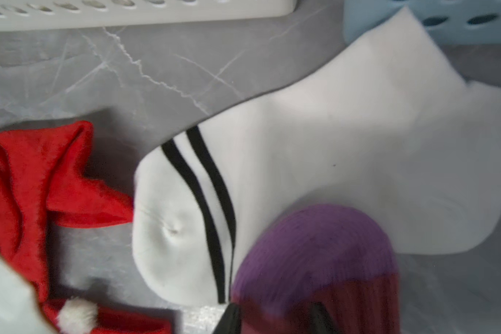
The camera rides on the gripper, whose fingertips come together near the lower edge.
claw tip to the white sock at (x=343, y=160) distance (m):
0.068
